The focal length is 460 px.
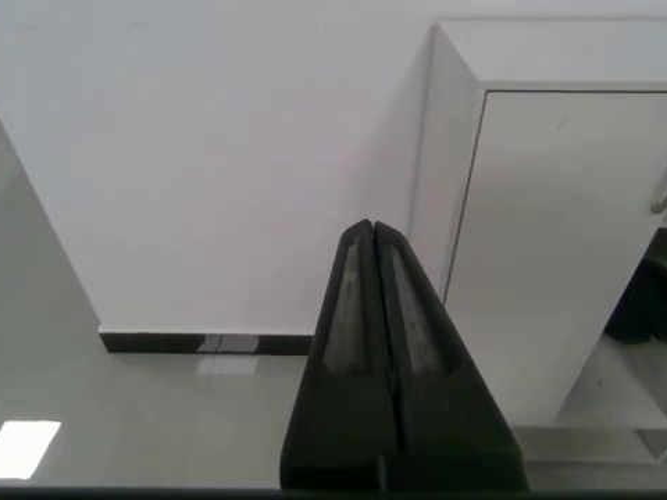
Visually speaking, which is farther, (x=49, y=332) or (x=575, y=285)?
(x=49, y=332)

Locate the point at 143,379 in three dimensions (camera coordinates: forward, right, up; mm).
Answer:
(830, -347, -238)

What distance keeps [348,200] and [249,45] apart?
0.805 feet

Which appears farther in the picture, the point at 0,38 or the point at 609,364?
the point at 609,364

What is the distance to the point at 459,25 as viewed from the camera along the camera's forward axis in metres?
0.444

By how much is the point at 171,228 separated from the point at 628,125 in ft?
1.922

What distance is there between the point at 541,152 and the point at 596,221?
106 millimetres

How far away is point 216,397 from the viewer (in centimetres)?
81.8

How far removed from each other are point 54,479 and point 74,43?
0.627m

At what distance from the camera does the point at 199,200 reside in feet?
2.145

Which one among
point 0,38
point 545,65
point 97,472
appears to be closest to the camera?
point 545,65

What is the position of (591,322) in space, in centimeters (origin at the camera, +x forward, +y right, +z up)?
(51.8, 29.8, -8.4)

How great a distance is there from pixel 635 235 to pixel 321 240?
0.415 m

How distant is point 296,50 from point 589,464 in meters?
0.749

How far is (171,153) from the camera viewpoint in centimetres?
59.9

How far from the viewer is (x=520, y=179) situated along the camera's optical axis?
1.312 feet

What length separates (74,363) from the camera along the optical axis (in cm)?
84.1

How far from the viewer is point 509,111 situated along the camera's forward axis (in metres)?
0.362

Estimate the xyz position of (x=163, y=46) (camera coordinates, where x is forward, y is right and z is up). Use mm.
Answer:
(509, -189, 227)

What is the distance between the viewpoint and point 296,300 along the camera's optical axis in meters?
0.811

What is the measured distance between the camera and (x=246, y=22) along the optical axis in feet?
1.615

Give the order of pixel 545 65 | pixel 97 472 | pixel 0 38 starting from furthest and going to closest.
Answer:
pixel 97 472 > pixel 0 38 > pixel 545 65

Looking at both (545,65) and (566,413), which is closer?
(545,65)
